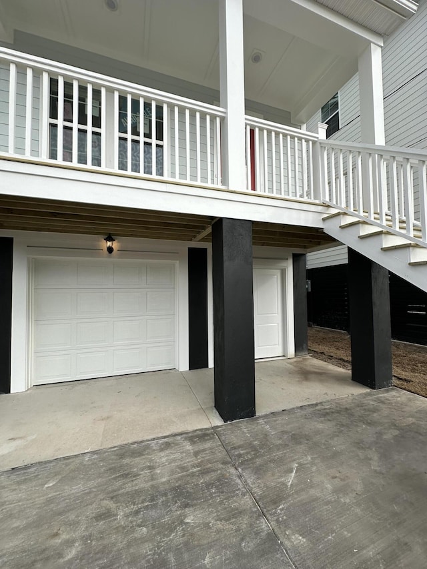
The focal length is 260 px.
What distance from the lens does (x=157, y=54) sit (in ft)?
13.9

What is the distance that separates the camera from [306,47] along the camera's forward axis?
4.19m

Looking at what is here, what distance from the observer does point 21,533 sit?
5.15 feet

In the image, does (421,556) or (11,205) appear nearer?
(421,556)

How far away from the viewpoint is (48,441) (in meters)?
2.52

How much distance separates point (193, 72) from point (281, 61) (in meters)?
1.52

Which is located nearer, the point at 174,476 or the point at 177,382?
the point at 174,476

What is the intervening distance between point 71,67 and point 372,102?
387cm

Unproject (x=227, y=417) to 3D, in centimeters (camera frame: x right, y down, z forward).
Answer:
(15, 146, 281)

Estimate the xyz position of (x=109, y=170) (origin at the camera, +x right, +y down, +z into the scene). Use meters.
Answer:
(-1.02, -1.12, 2.52)

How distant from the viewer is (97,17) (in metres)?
3.65

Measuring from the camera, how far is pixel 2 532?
62.0 inches

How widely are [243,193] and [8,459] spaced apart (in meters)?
3.44

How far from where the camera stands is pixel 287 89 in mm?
4945

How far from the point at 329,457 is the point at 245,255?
2054mm

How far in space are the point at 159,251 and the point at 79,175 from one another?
213 centimetres

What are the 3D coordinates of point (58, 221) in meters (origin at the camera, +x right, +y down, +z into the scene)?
(-2.01, -0.82, 3.34)

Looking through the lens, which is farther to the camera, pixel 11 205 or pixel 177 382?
pixel 177 382

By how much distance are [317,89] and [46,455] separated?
6735 mm

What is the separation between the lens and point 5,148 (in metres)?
3.89

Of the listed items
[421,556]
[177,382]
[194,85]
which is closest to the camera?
[421,556]

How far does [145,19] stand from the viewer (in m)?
3.70

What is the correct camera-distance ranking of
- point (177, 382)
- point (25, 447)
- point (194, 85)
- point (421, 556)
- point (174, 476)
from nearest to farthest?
point (421, 556) → point (174, 476) → point (25, 447) → point (177, 382) → point (194, 85)
